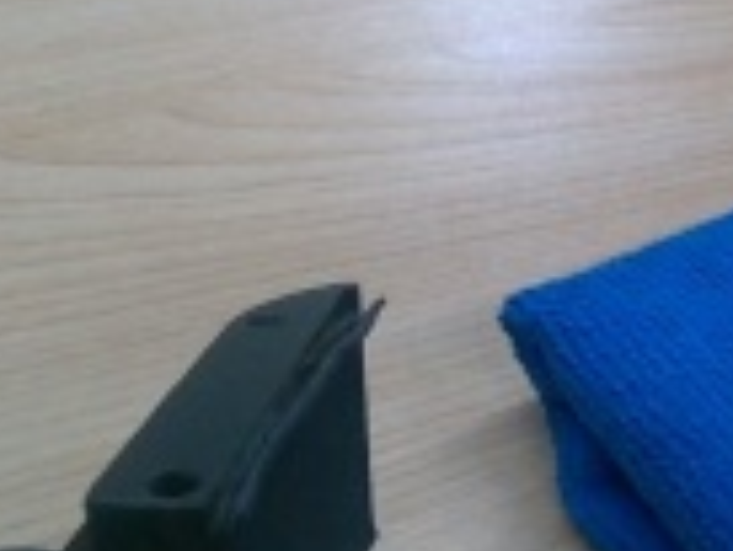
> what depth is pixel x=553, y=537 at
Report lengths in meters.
0.161
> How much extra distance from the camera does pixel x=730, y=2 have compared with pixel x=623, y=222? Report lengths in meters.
0.046
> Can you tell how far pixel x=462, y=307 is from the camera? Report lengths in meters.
0.188
